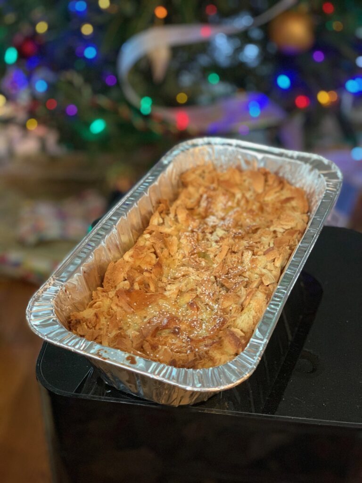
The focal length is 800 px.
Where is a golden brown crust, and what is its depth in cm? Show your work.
Pixel: (200, 269)
Edge pixels: (109, 346), (289, 184)
Apparent size = sqrt((289 - 109)**2 + (346 - 184)**2) = 242 px
Actual size ~ 14.8 cm
Distance = focal length * actual size / apparent size = 800 * 14.8 / 242 = 48.9 cm
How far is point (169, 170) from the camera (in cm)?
57.8
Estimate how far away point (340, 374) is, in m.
0.460
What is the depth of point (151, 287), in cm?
47.7
